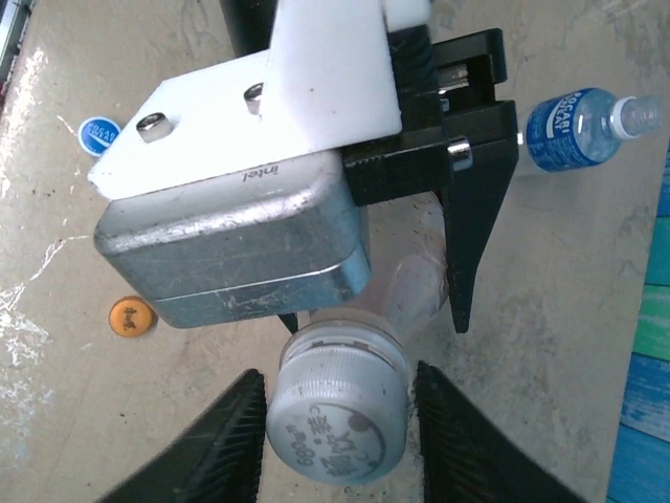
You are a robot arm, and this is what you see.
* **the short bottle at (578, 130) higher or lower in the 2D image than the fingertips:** Higher
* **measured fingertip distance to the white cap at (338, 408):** 1.6 cm
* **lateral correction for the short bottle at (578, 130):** Right
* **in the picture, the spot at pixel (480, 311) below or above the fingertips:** Above
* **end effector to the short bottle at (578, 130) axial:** 26.3 cm
